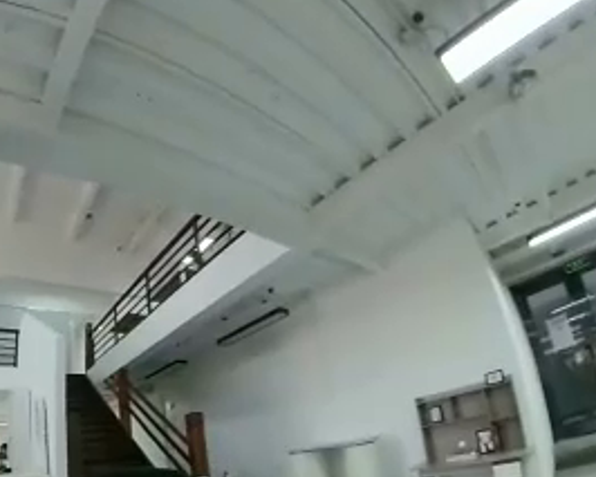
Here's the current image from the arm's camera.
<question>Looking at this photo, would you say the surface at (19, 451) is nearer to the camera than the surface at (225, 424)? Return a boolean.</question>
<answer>true</answer>
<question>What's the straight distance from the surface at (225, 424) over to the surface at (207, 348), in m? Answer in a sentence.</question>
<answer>It comes to 1.29 m.</answer>
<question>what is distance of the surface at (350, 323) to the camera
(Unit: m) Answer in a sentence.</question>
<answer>I'd estimate 3.71 m.</answer>
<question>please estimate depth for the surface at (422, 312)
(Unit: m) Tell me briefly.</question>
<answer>3.27 m from the camera.</answer>
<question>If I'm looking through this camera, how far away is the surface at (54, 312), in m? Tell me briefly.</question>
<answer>Depth: 6.48 m.</answer>
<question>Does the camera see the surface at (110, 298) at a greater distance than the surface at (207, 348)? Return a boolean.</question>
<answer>true</answer>
